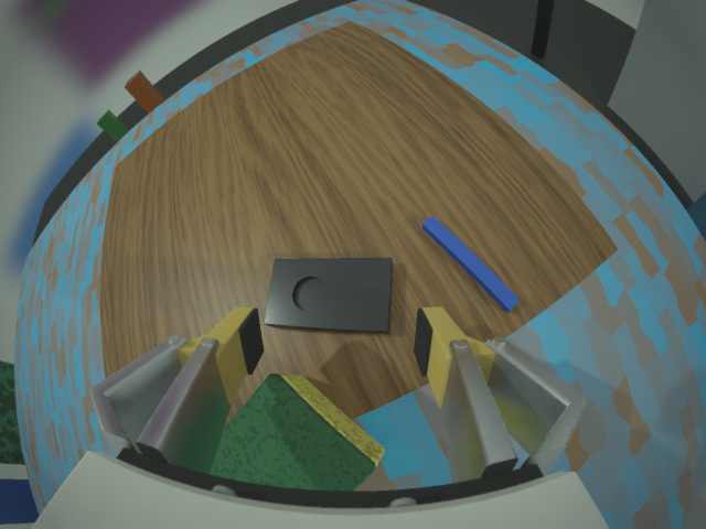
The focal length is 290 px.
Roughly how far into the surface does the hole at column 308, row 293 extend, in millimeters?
3 mm.
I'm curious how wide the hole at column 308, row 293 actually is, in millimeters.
21 mm.
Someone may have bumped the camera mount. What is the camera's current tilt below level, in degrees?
65 degrees.
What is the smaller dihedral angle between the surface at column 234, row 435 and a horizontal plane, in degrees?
0 degrees.
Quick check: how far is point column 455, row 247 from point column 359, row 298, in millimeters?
61 mm.
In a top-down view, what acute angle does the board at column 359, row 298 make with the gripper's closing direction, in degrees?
5 degrees.
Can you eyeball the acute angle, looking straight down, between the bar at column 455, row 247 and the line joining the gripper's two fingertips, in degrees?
53 degrees.
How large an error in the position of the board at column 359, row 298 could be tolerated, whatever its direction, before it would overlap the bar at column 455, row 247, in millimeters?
28 mm.
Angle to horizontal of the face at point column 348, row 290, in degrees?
0 degrees.
